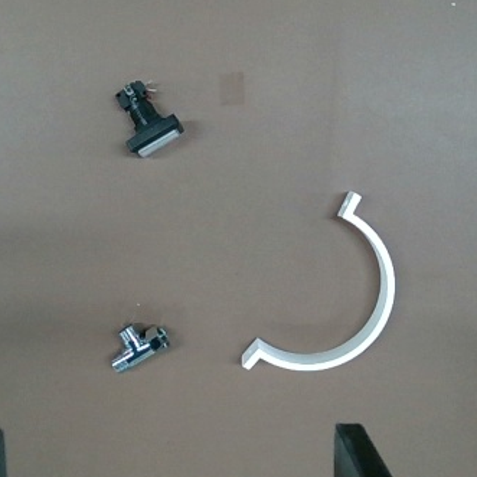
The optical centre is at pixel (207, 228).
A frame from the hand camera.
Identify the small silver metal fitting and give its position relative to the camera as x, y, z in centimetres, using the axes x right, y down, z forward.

(-6.6, 11.3, 53.4)

